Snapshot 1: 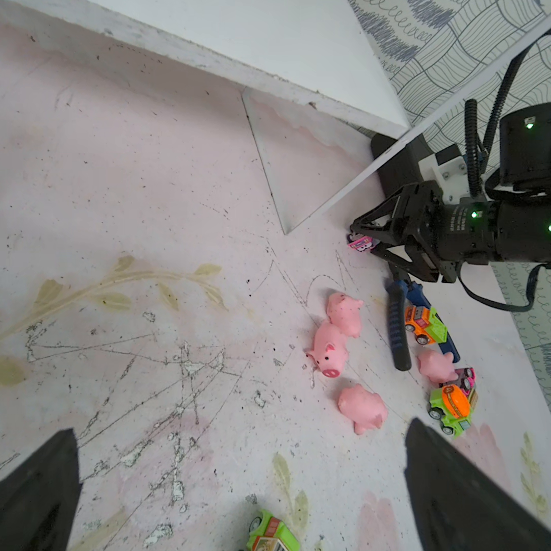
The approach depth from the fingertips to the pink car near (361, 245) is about 13.5 inches.
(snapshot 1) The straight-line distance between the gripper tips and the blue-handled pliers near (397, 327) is 14.3 inches.
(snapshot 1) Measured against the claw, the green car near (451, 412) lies right.
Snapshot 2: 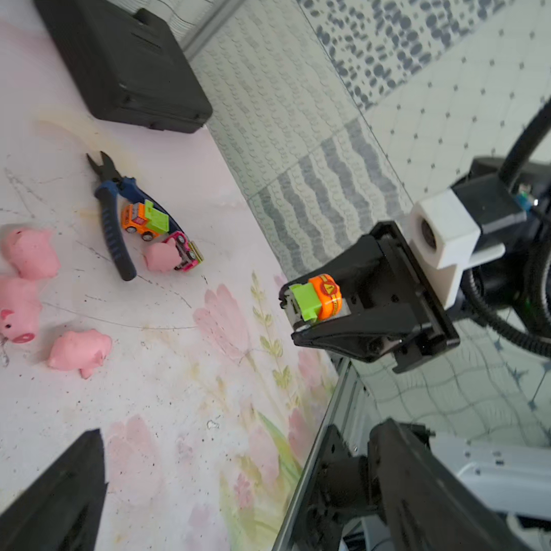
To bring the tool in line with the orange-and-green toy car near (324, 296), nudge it right.
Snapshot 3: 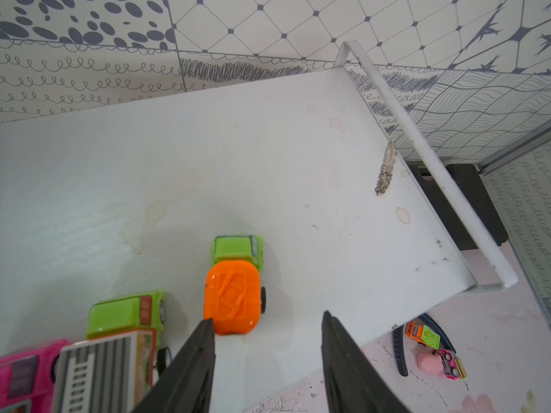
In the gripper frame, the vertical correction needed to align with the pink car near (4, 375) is 0.2 inches down.
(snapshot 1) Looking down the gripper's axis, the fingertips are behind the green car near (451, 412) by 8.0 inches.
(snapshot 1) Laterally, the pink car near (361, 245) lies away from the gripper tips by 6.0 inches to the right.
